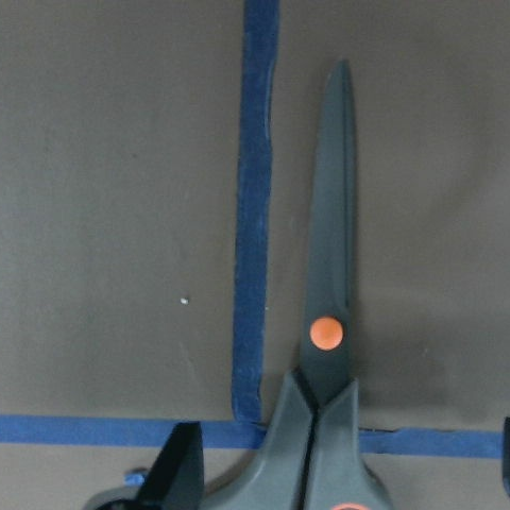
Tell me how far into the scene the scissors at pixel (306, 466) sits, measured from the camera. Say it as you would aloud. seventeen centimetres
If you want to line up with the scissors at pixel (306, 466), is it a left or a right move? left
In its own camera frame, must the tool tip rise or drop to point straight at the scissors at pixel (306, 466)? down
